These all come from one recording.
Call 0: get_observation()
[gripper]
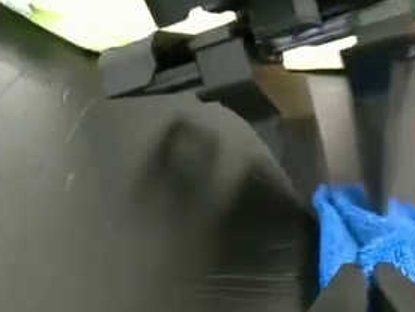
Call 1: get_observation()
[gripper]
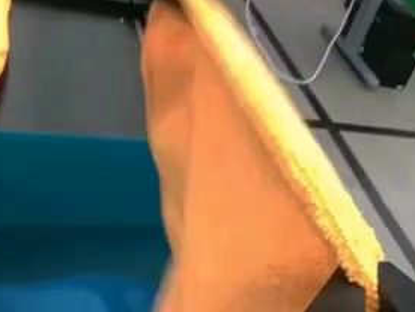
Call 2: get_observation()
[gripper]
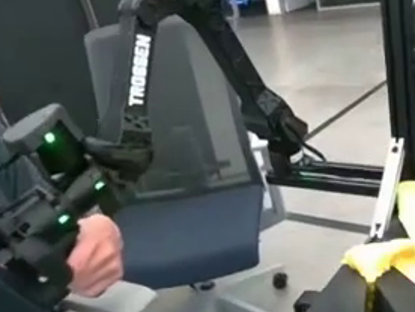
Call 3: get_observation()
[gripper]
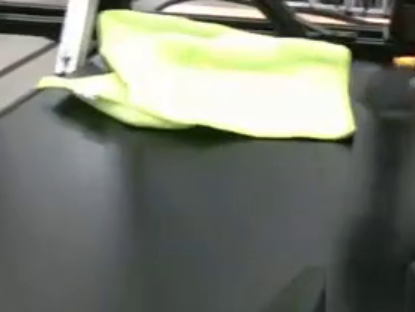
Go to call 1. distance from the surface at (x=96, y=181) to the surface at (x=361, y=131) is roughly 214 centimetres
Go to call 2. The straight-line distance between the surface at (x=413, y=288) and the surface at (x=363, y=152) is 278 centimetres.
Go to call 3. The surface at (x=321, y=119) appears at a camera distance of 42 centimetres.
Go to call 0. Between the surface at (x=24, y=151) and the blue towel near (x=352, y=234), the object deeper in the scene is the surface at (x=24, y=151).
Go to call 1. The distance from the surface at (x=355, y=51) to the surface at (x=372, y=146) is 81 centimetres.
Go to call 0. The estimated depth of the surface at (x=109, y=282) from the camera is 20 centimetres.
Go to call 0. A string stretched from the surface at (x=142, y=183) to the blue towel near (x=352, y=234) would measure 10 centimetres.
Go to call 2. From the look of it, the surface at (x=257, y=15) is 648 centimetres from the camera.
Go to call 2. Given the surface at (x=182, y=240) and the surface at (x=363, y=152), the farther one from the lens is the surface at (x=363, y=152).
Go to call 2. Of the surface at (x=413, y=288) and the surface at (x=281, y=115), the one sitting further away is the surface at (x=281, y=115).
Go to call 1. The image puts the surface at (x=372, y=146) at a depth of 223 centimetres.
